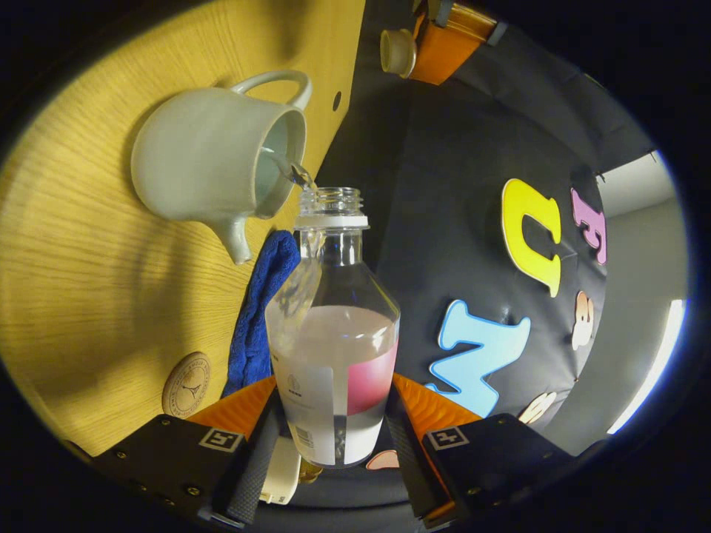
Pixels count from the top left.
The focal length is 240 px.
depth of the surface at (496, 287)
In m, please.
0.465 m.
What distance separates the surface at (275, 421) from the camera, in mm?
88 mm.
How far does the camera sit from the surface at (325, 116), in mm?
357 mm.
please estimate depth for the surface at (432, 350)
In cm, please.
43.3 cm.
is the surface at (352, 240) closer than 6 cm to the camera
No.
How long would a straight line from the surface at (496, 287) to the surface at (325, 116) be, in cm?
53.5 cm.
